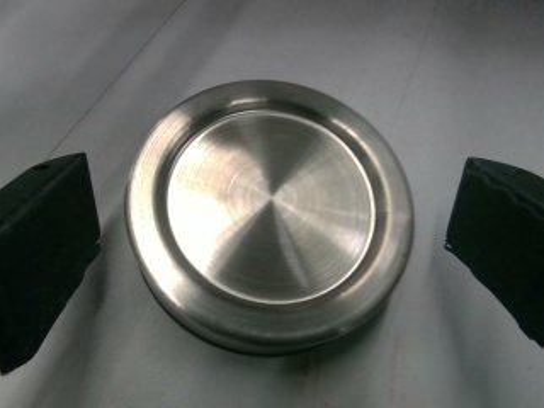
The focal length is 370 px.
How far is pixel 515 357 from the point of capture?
0.105 m

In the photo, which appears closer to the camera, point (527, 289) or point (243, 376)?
point (527, 289)

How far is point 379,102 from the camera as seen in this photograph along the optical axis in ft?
0.448

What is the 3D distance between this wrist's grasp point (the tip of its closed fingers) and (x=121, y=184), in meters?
0.043

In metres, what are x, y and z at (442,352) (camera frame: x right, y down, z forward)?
(0.046, 0.040, 0.103)

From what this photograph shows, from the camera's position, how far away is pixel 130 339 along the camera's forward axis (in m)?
0.091

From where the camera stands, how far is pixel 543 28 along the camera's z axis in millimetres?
170

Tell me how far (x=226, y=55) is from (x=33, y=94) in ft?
0.221

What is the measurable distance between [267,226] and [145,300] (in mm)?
38

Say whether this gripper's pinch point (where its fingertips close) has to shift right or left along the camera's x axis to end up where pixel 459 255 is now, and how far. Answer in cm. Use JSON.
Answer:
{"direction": "right", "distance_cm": 4.5}

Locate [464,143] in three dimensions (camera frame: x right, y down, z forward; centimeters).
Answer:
(6.8, -2.1, 13.5)

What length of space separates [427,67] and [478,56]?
0.084ft

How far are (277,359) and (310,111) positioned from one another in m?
0.067

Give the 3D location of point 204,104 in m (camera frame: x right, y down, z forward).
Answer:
(-0.019, -0.027, 0.100)

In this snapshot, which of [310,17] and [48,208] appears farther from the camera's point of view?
[310,17]

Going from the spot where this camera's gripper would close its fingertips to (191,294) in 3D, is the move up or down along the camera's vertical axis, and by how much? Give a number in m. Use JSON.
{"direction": "down", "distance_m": 0.024}

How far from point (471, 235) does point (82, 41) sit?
137 mm

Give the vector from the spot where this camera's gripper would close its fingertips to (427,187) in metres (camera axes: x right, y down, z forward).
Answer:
(0.053, -0.001, 0.017)

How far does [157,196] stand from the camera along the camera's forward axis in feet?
0.286

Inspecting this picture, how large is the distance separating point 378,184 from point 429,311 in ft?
0.133

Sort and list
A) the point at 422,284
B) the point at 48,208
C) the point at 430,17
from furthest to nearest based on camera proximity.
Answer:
the point at 430,17, the point at 422,284, the point at 48,208

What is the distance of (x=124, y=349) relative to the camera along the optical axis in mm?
90

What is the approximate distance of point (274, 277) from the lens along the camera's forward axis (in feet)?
0.280

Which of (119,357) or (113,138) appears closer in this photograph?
(119,357)

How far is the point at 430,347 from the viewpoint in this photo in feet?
0.336

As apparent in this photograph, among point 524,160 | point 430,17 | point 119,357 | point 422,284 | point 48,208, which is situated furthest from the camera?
point 430,17

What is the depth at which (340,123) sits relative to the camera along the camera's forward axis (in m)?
0.102
